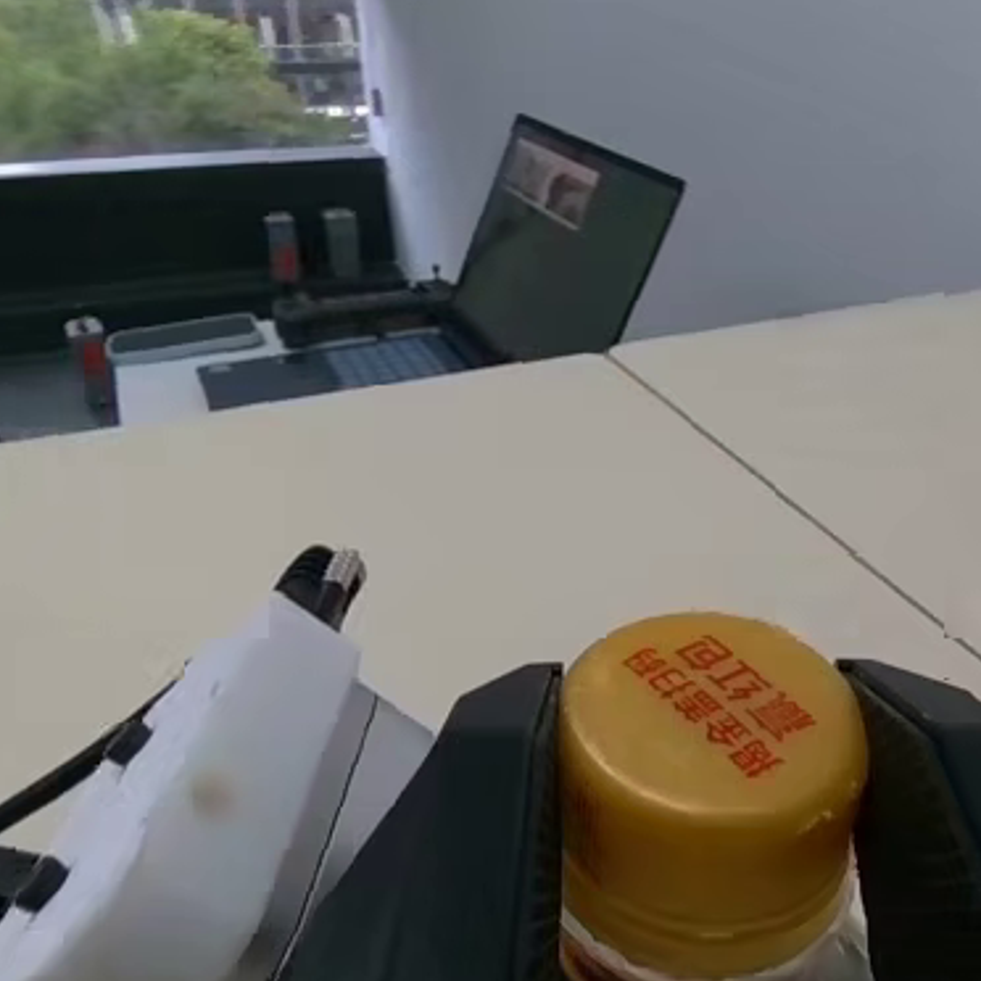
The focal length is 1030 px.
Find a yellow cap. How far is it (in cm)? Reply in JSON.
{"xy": [715, 760], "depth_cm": 8.3}
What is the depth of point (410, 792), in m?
0.073
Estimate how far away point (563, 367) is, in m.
0.586
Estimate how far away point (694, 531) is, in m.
0.431
